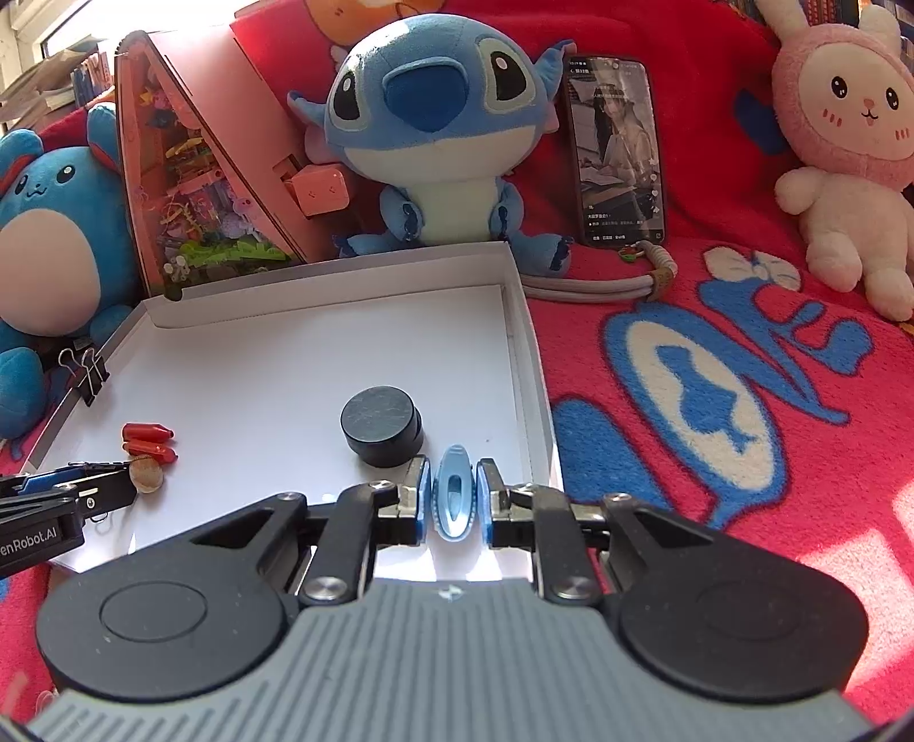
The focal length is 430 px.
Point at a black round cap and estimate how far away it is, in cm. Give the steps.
Location: (380, 422)
Edge pixels: (367, 389), (399, 465)
Size in pixels = sqrt((399 - 367)^2 + (465 - 389)^2) = 82 px
Physical size: about 3.7 cm
Depth = focal length * physical size / size in pixels = 430 * 3.7 / 82 = 19.4 cm
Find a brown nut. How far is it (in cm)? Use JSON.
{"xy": [145, 474], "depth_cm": 17.6}
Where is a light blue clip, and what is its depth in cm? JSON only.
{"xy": [452, 502], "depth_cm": 15.4}
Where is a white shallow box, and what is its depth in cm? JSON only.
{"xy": [343, 273], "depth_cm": 27.3}
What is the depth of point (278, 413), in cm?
21.7
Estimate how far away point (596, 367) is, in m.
0.21
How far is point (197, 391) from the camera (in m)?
0.24
